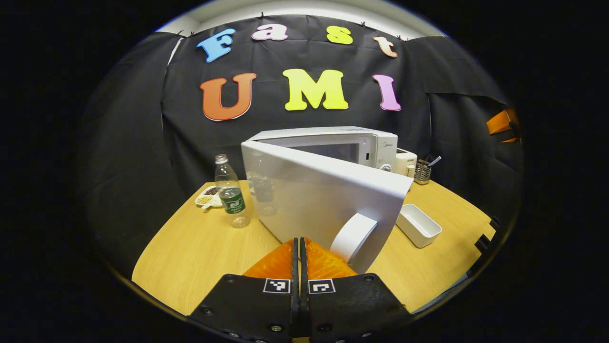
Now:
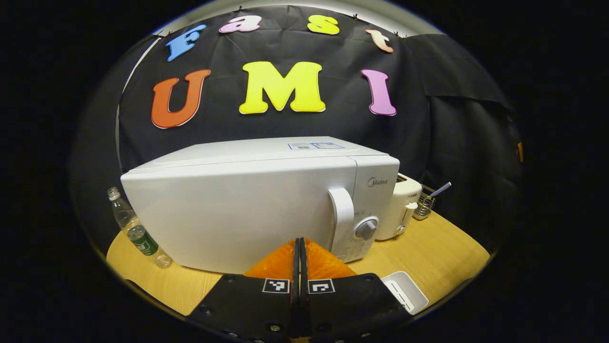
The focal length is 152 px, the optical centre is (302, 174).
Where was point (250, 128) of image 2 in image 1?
[293, 120]
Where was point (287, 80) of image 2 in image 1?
[319, 85]
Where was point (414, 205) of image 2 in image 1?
[412, 166]
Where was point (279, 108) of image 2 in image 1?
[315, 106]
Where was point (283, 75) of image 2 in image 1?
[315, 80]
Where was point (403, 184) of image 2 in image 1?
[403, 154]
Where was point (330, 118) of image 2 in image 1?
[352, 113]
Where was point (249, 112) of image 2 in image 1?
[292, 109]
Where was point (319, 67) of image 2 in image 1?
[341, 74]
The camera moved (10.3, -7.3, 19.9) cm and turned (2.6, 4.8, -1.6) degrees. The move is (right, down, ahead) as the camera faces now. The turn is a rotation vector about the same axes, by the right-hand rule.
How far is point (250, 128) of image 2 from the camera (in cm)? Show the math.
Match in image 1: (293, 120)
Lens distortion: too large to triangulate
Depth by eye ≈ 52.6 cm
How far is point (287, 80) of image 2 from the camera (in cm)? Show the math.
Match in image 1: (319, 85)
Lens distortion: too large to triangulate
Depth by eye ≈ 50.5 cm
